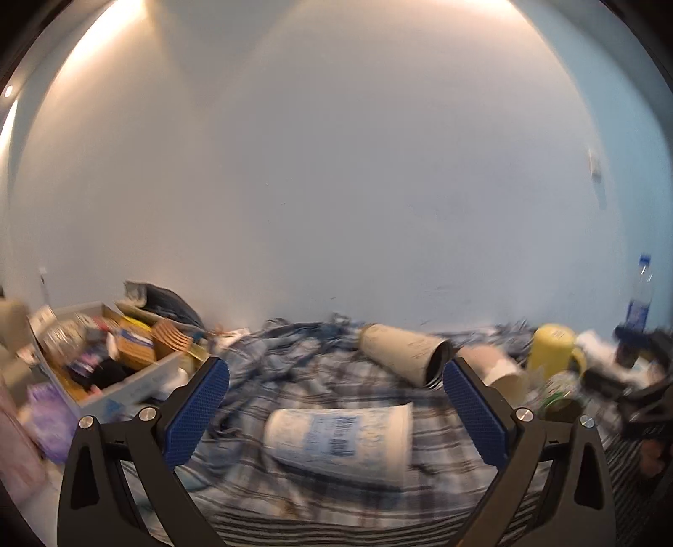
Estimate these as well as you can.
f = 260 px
What's the depth of the surface at (152, 347) in this frame? Roughly is fine. 29 cm
i need the depth for the surface at (528, 191)
Roughly is fine. 52 cm
Is it the case that the surface at (189, 337) is closer to the camera than the surface at (458, 374)? No
